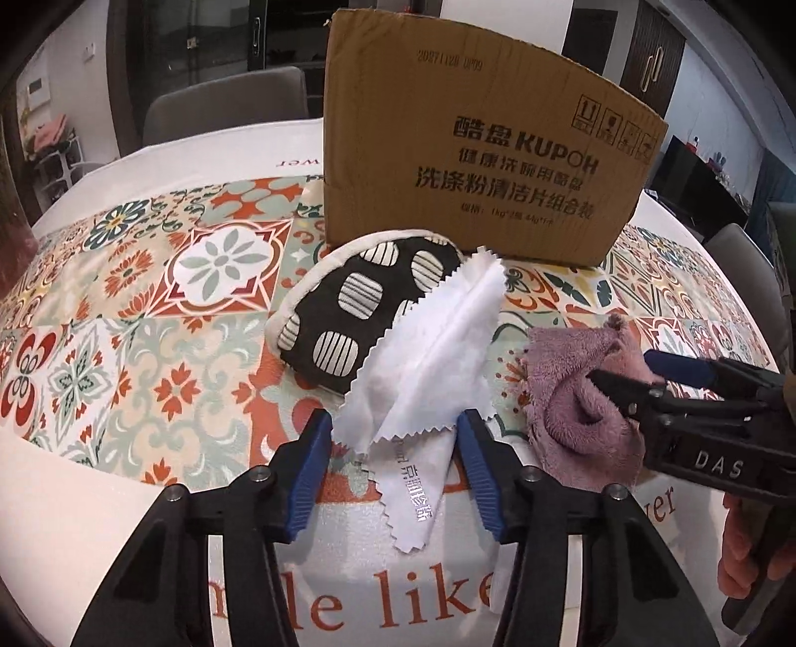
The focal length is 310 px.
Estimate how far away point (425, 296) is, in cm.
12.8
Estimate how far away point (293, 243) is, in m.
0.199
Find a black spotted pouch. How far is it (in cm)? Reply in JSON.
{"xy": [358, 309], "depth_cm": 11.4}
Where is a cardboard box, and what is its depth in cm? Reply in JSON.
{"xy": [477, 164], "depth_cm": 15.0}
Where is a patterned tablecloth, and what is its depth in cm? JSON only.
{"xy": [149, 278], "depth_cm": 16.6}
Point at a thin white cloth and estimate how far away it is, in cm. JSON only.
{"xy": [433, 363], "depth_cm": 11.7}
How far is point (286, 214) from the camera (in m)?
0.223
